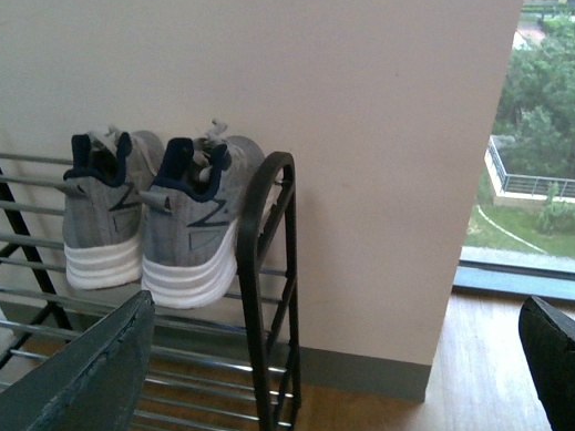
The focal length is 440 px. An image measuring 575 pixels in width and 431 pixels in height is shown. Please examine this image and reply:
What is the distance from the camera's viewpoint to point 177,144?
1.392ft

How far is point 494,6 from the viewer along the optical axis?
437 mm

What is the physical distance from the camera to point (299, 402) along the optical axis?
866 millimetres

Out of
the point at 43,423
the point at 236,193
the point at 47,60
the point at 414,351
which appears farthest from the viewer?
the point at 414,351

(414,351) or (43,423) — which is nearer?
(43,423)

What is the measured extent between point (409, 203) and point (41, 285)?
0.66 meters

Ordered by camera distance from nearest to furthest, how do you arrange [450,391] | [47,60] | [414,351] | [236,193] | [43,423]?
[43,423] < [236,193] < [47,60] < [414,351] < [450,391]

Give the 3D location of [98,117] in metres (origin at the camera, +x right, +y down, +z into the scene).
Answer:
(-0.258, -0.133, 0.605)

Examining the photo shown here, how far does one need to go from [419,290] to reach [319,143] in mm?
275

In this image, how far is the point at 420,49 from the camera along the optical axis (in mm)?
475

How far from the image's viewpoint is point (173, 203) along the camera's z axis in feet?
1.31

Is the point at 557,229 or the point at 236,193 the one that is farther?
the point at 557,229

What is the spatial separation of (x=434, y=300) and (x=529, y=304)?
0.60 metres

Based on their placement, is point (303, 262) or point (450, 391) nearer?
point (303, 262)

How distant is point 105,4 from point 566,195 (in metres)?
1.02

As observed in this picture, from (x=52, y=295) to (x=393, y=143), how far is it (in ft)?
2.08

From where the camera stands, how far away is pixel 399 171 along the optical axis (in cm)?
55.6

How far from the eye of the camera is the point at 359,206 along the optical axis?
0.59 m

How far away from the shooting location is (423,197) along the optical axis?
1.864 feet

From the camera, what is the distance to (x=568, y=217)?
1039mm

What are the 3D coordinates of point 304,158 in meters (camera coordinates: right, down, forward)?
(0.022, -0.073, 0.572)

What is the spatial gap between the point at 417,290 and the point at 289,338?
0.22m

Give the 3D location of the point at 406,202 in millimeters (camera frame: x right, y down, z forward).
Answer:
(156, -18, 577)
